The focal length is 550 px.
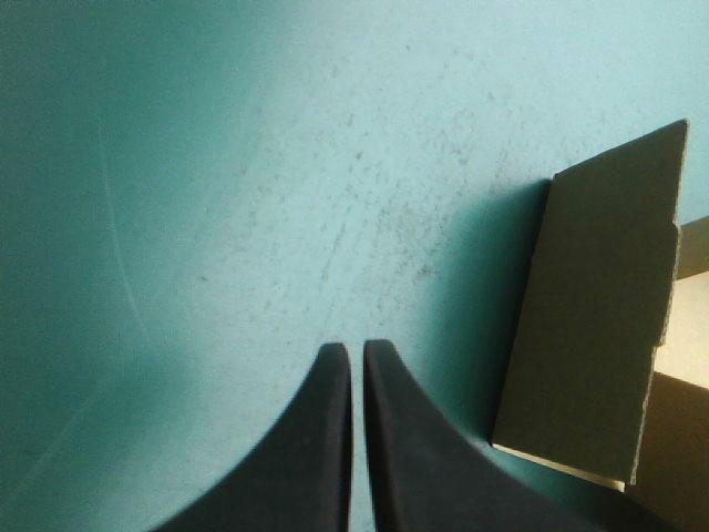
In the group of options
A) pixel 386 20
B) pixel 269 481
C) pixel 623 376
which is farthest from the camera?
pixel 386 20

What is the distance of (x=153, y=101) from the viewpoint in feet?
0.93

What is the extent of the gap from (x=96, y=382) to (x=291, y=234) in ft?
0.38

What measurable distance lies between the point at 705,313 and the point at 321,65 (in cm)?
33.2

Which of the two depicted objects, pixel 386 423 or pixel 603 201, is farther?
pixel 603 201

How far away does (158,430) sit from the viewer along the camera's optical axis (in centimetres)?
25.5

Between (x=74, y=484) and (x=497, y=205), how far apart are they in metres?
0.28

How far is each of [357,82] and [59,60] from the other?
0.16 meters

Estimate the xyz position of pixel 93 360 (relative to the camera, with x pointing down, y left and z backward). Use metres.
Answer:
(0.055, 0.116, -0.250)

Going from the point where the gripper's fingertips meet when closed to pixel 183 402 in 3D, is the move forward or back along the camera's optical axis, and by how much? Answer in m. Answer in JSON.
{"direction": "forward", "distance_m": 0.141}

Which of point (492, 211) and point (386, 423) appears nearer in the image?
point (386, 423)

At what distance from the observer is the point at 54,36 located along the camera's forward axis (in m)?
0.27

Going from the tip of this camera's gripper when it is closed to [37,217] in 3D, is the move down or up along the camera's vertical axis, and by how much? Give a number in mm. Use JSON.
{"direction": "up", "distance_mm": 41}

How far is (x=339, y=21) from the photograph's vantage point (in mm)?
337

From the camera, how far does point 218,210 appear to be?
0.28 m

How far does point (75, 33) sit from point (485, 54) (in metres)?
0.25

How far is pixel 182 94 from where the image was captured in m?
0.29

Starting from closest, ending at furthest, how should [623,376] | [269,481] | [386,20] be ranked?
[269,481] < [623,376] < [386,20]

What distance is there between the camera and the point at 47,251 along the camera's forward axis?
0.25 meters

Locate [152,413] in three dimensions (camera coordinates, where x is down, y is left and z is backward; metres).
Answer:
(0.081, 0.091, -0.255)

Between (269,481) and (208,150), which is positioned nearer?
(269,481)

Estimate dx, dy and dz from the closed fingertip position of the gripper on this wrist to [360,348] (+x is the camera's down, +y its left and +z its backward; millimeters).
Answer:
(29, -4, -180)

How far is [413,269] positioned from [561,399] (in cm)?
10.3

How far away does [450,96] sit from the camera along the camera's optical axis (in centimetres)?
35.9

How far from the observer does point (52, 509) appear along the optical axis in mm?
233

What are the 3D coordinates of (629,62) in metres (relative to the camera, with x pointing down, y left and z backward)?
(-0.138, -0.219, -0.434)

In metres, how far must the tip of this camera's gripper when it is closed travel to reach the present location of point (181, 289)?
0.17
